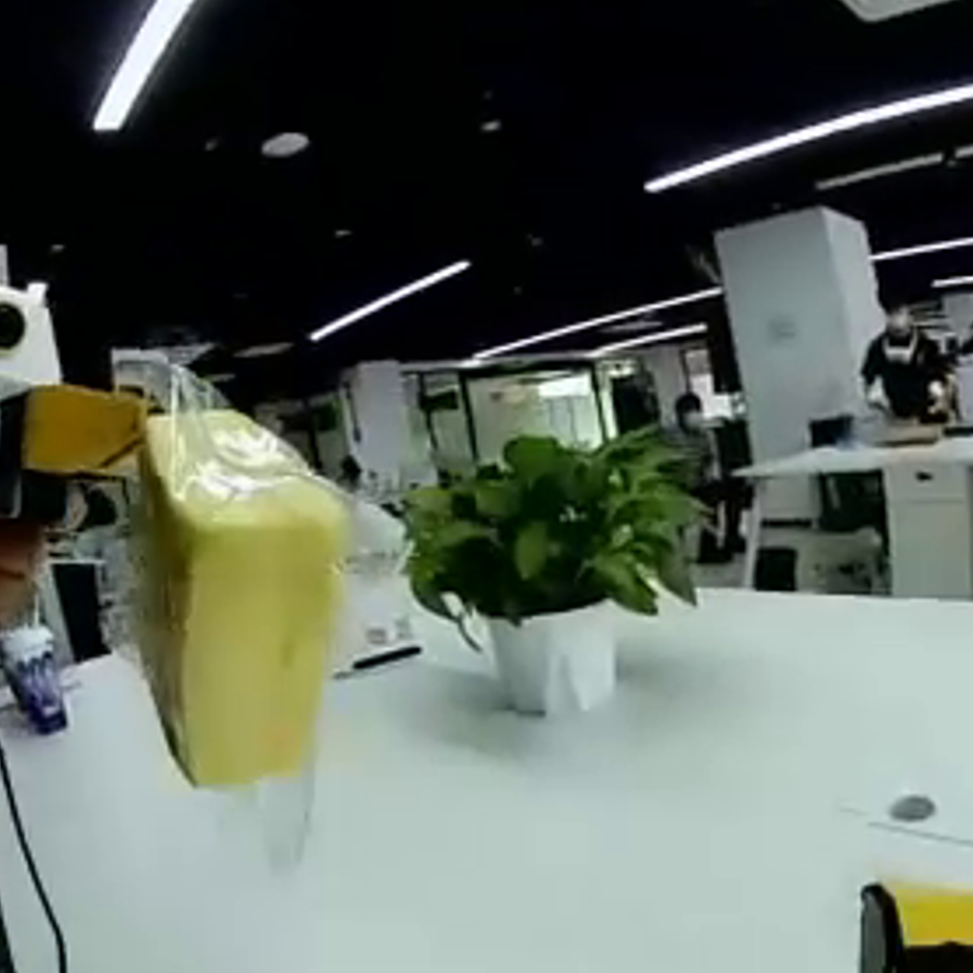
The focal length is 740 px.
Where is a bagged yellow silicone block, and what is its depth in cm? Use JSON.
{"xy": [236, 537], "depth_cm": 15.5}
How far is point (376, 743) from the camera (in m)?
0.898
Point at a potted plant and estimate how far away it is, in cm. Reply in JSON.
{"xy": [554, 537], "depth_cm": 78.0}
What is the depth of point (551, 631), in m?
0.809
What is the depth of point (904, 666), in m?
0.786
